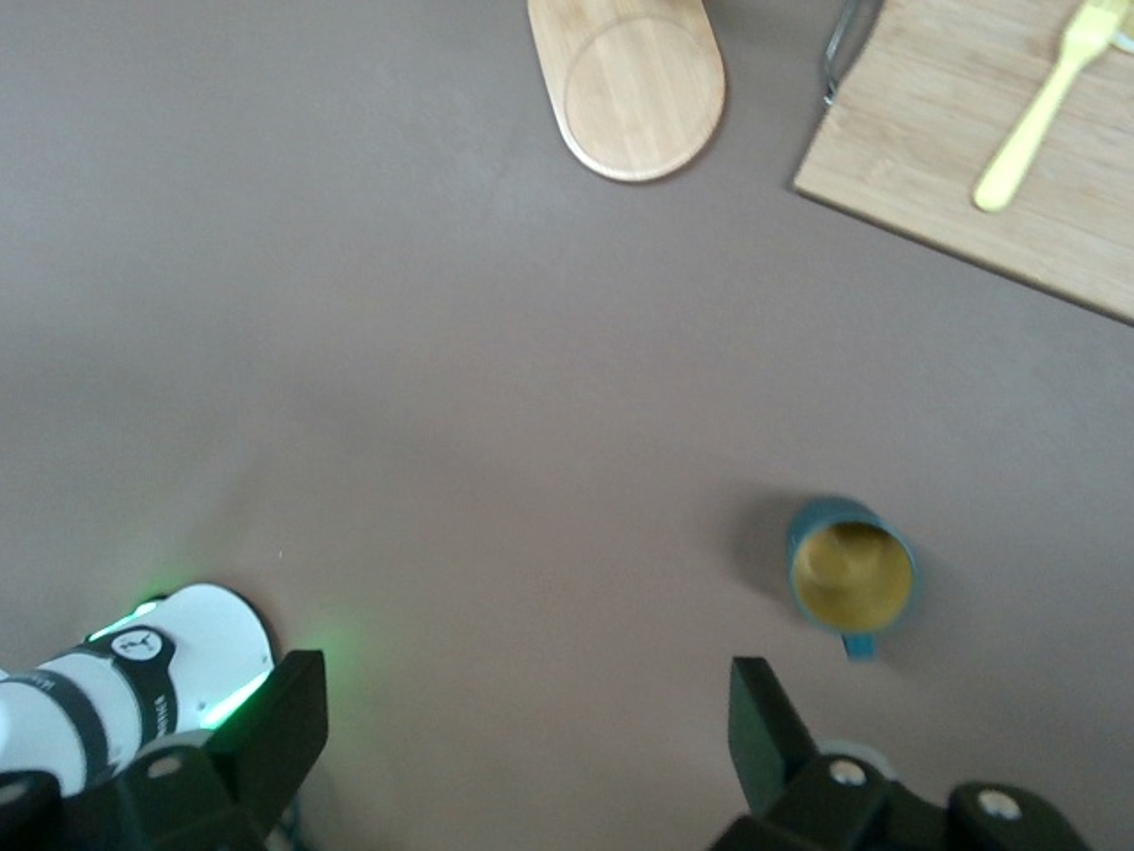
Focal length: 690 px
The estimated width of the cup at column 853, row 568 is 10.5 cm.
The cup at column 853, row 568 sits 52.4 cm from the camera.
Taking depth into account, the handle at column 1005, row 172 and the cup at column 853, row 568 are 30.3 cm apart.
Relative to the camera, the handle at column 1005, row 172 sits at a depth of 47.8 cm.
